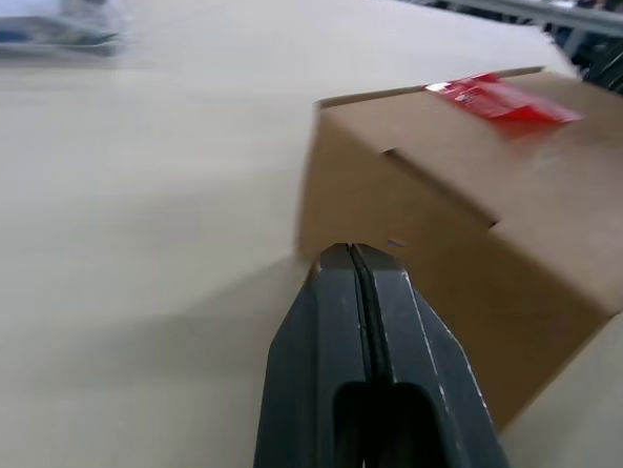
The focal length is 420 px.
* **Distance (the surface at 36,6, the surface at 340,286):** 31 cm
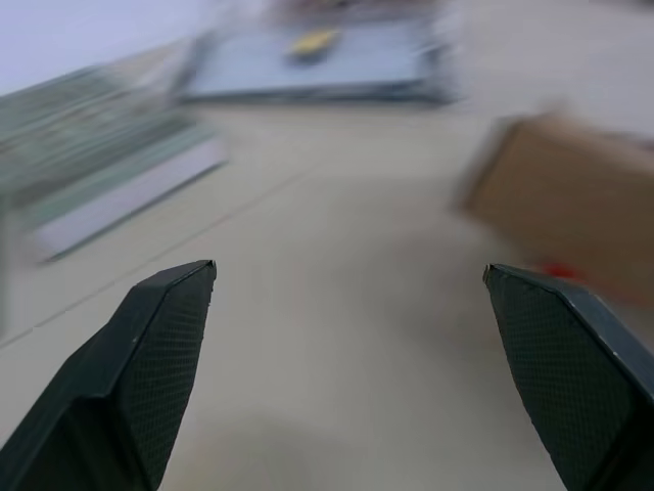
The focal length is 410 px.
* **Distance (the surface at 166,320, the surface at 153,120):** 34 cm
